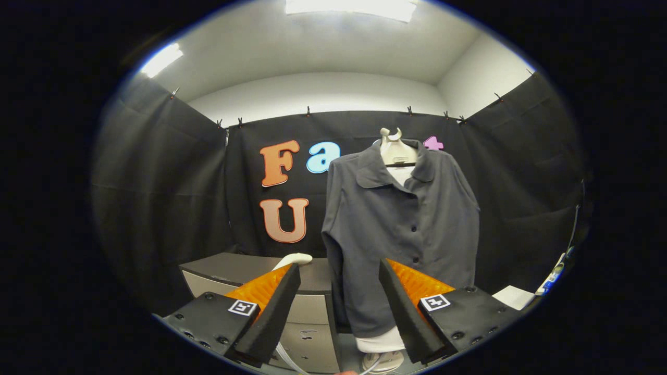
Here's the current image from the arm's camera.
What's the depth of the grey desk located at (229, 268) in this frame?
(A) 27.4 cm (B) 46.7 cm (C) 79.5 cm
B
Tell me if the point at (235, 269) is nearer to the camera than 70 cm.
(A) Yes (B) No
A
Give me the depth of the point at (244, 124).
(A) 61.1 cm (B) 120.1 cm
B
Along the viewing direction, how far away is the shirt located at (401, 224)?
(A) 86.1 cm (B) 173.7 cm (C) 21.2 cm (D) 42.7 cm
D
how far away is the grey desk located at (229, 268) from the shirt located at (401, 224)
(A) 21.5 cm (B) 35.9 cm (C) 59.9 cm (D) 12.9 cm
C
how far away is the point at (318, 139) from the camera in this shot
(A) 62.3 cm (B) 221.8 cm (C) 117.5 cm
C
